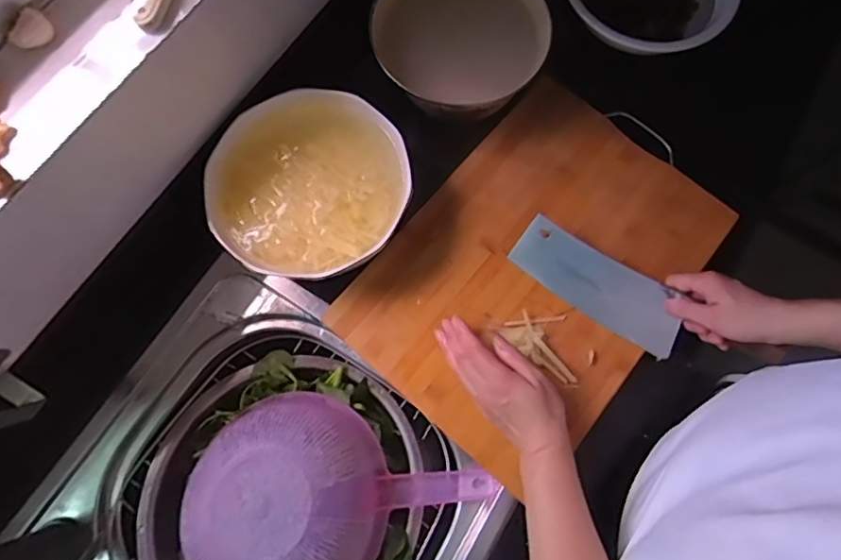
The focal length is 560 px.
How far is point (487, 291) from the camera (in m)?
0.62
